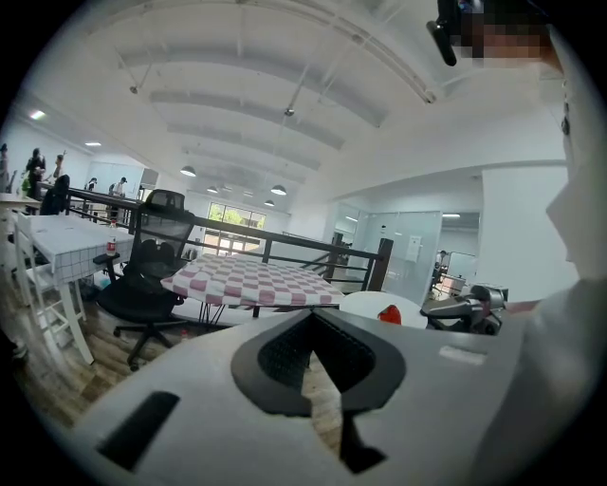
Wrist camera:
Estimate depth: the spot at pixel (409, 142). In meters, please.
Roughly 1.860 m.

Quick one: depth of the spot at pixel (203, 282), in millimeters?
640 mm or so.

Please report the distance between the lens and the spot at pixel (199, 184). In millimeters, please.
Roughly 5520 mm from the viewpoint.

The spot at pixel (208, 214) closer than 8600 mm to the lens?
Yes.

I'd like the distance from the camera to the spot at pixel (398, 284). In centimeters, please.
Estimated at 359.9 cm.

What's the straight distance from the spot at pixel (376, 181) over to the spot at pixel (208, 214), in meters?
The distance is about 6.915 m.

